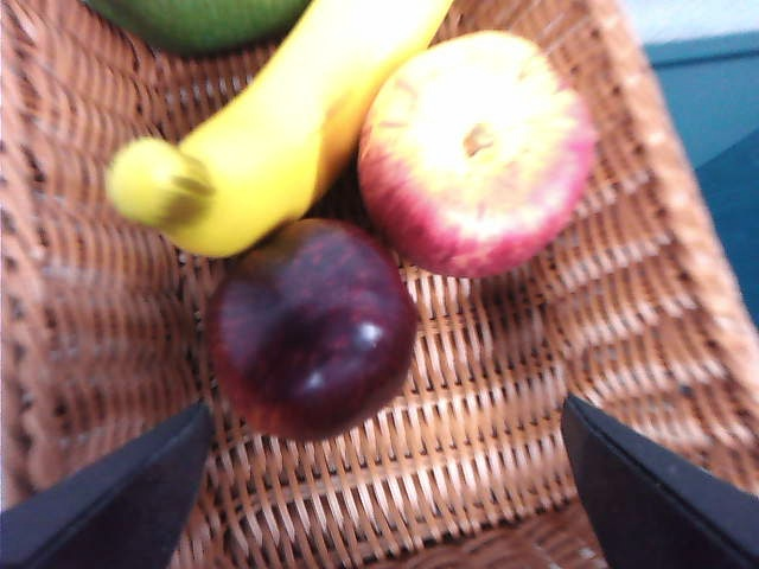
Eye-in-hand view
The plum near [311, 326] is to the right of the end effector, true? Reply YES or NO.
NO.
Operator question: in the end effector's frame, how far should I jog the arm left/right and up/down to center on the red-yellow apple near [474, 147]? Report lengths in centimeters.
Go 2.3 cm right and 5.5 cm up.
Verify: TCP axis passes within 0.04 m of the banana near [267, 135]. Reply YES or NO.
NO.
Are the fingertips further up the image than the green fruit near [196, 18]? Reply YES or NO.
NO.
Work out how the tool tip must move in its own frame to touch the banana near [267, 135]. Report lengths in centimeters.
The TCP reaches the banana near [267, 135] after a tool-frame translation of 3.4 cm left, 5.8 cm up and 4.9 cm forward.
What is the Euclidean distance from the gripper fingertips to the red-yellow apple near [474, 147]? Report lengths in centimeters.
Estimated at 7.5 cm.
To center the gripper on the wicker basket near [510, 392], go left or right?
That's right.
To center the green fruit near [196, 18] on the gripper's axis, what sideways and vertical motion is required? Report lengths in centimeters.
The gripper should go 6.5 cm left and 9.1 cm up.
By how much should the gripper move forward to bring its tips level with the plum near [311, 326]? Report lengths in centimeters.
1.5 cm in the pointing direction.
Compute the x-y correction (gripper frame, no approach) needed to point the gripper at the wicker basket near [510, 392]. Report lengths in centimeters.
Shift 4.4 cm right and 3.5 cm down.
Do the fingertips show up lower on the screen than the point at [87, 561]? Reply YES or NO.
NO.
